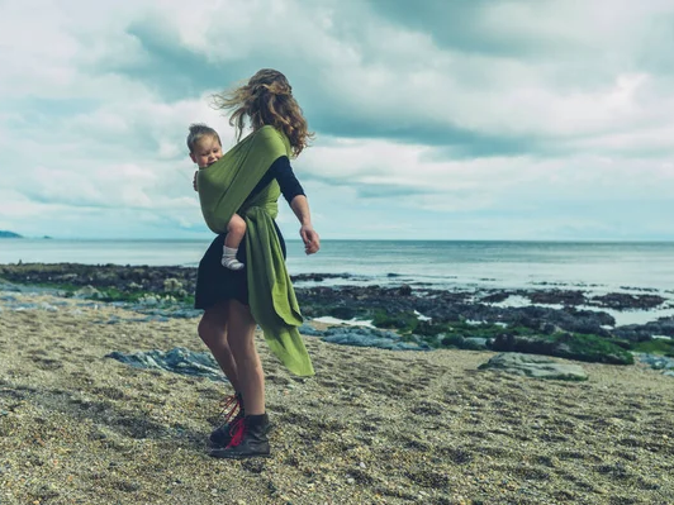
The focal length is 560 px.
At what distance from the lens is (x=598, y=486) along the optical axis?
3536mm

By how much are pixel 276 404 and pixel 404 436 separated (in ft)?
3.84

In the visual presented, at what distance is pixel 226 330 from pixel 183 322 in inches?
318

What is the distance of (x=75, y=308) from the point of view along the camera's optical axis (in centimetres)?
1227

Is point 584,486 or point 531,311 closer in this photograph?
point 584,486

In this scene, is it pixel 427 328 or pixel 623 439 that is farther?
pixel 427 328

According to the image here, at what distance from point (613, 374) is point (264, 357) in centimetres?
549

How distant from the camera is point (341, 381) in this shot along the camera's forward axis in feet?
19.7

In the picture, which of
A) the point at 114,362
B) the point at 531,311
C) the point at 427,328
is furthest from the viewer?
the point at 531,311

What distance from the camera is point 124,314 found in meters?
12.3

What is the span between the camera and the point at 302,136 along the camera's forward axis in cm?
360

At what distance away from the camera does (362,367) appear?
7.03 m

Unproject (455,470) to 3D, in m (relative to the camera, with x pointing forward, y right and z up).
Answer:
(3.63, 0.77, -1.42)

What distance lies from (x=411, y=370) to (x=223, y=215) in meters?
4.53

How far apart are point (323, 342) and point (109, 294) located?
11432mm

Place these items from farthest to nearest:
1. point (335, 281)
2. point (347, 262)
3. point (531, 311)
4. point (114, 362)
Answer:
point (347, 262), point (335, 281), point (531, 311), point (114, 362)

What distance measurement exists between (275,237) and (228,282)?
397 millimetres

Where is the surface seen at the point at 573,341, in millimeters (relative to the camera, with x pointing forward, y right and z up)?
(10493, 4448, -1670)

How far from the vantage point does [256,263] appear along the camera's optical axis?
336 centimetres

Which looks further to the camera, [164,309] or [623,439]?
[164,309]

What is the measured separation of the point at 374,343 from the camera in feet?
32.7

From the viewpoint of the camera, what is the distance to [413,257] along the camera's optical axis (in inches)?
2953

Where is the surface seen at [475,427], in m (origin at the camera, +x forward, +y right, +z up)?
(4.61, 1.15, -1.45)
